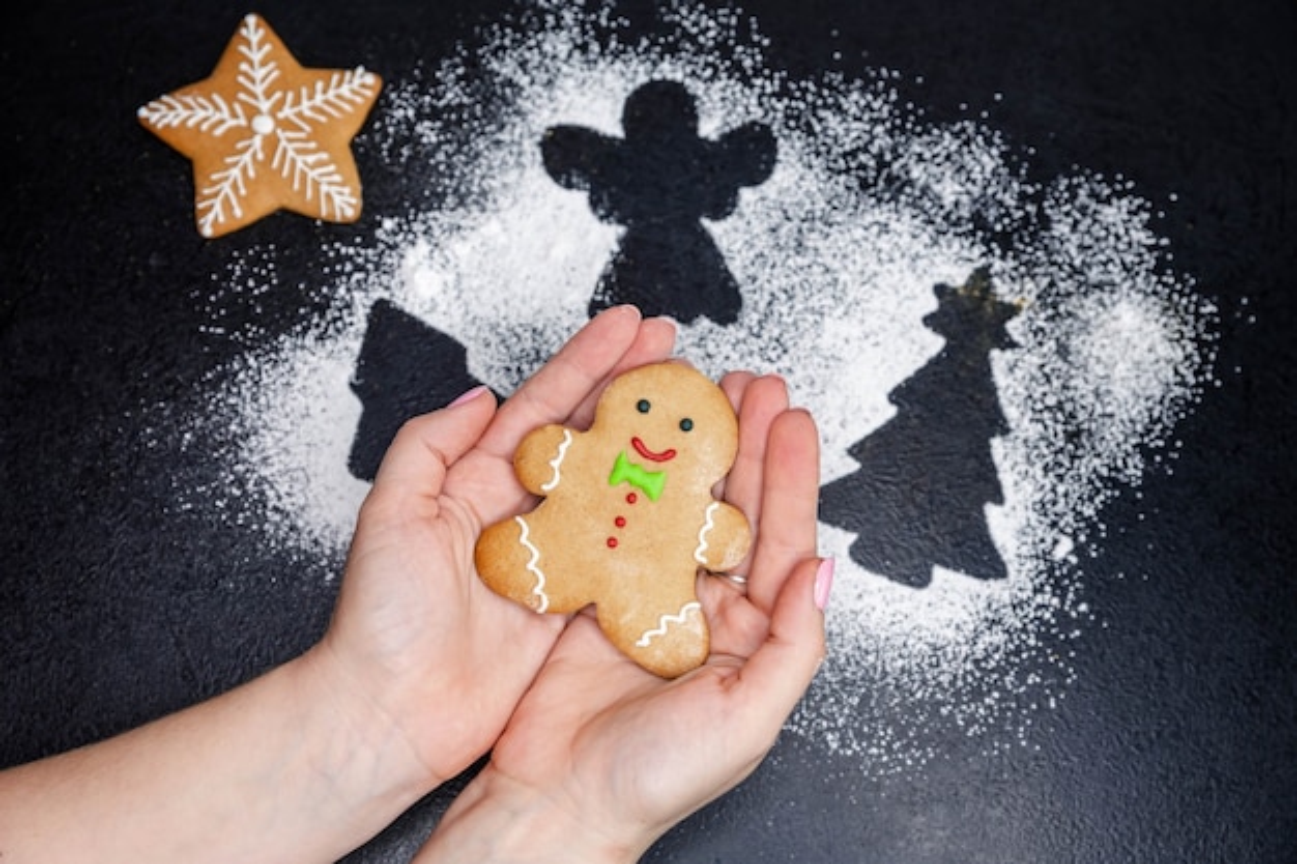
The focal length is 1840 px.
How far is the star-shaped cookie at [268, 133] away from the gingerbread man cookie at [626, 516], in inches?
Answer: About 8.8 in apart.
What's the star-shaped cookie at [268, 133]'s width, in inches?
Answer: It measures about 3.2 in.
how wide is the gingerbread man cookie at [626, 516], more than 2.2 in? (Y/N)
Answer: Y
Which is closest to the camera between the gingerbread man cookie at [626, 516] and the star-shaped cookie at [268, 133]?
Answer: The gingerbread man cookie is the nearer one.
